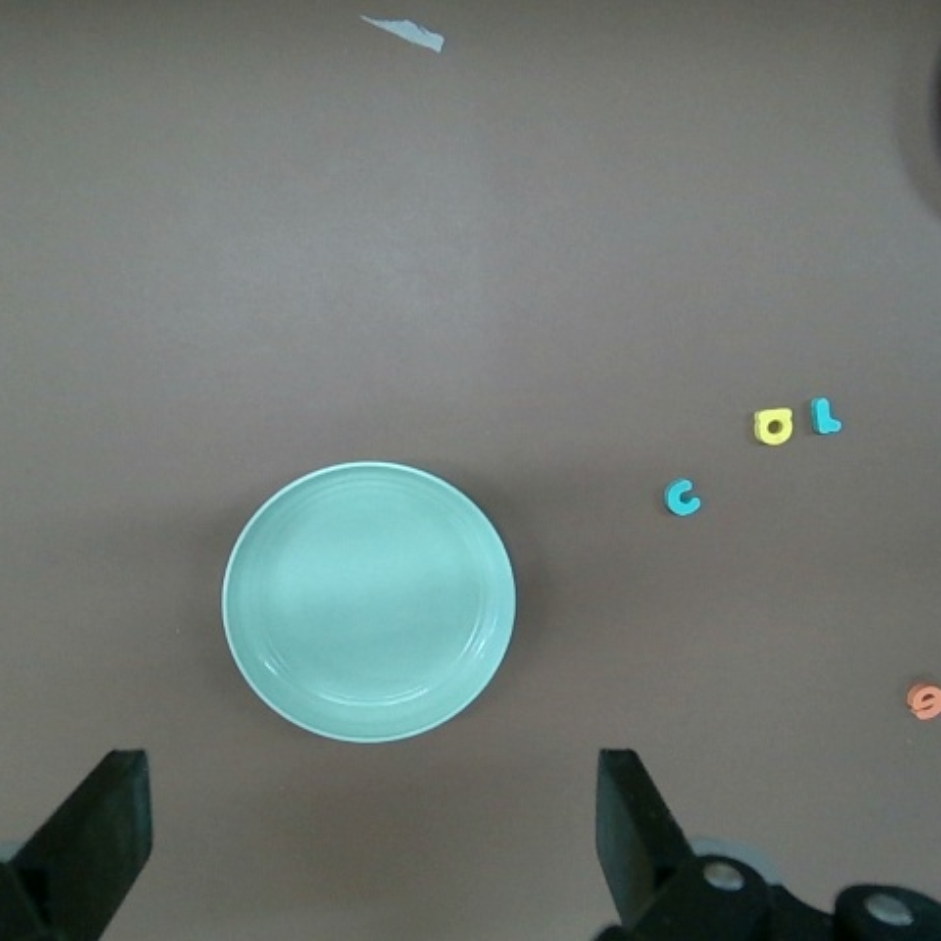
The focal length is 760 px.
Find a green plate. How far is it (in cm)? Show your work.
Location: (367, 593)
Edge pixels: (224, 602), (514, 602)
Span in pixels = 514 - 224 = 290 px
Physical span: about 19.7 cm
Depth = focal length * physical span / span in pixels = 760 * 19.7 / 290 = 51.6 cm
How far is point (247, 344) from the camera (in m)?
0.509
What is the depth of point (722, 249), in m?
0.519
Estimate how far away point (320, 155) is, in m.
0.494
